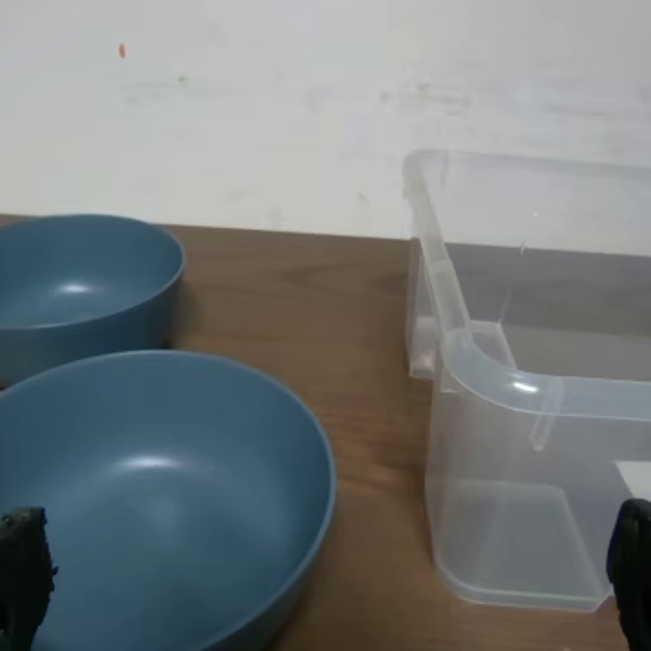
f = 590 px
What forward distance along the approach axis separates the fingertips from the blue bowl at x=47, y=292? Give it in inches. 14.0 inches
Is the blue bowl at x=47, y=292 to the gripper's left or to its right? left
